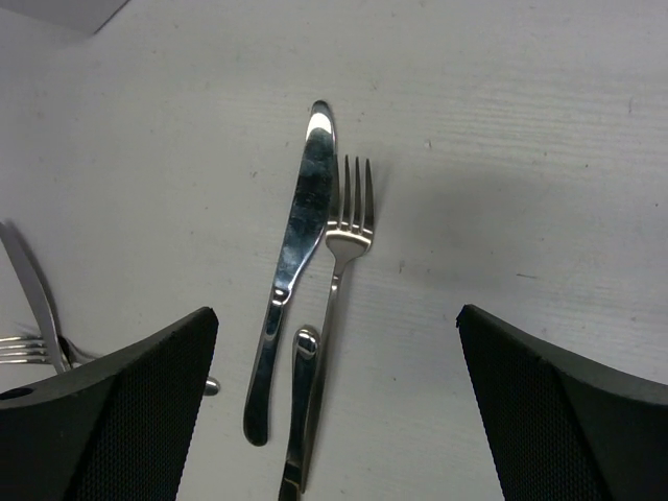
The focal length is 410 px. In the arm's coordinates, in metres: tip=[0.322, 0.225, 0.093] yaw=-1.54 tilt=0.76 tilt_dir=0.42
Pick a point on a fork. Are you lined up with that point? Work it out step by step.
Fork: pixel (343, 262)
Spot straight below the gripper: (391, 262)
Error right in the picture ≈ -0.027 m
Error up in the picture ≈ -0.001 m
Picture right, in the arm's axes = (cos(yaw), sin(yaw)) = (cos(-1.54), sin(-1.54)) = (0.031, -1.000)
Picture up, in the arm's axes = (-sin(yaw), cos(yaw)) = (1.000, 0.031)
Move = error right × picture right + error up × picture up = -0.027 × (0.031, -1.000) + (-0.001) × (1.000, 0.031) = (-0.002, 0.027) m
Goal = tip + move = (0.322, 0.225) + (-0.002, 0.027) = (0.320, 0.252) m
Distance to move = √((-0.002)² + 0.027²) = 0.027 m
Lined up (within 0.02 m)? 0.027 ≥ 0.02, so no
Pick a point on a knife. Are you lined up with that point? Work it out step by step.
Knife: pixel (297, 252)
Spot straight below the gripper: (391, 262)
Error right in the picture ≈ -0.055 m
Error up in the picture ≈ 0.004 m
Picture right, in the arm's axes = (cos(yaw), sin(yaw)) = (cos(-1.54), sin(-1.54)) = (0.031, -1.000)
Picture up, in the arm's axes = (-sin(yaw), cos(yaw)) = (1.000, 0.031)
Move = error right × picture right + error up × picture up = -0.055 × (0.031, -1.000) + 0.004 × (1.000, 0.031) = (0.002, 0.055) m
Goal = tip + move = (0.322, 0.225) + (0.002, 0.055) = (0.324, 0.280) m
Distance to move = √(0.002² + 0.055²) = 0.055 m
Lined up (within 0.02 m)? 0.055 ≥ 0.02, so no
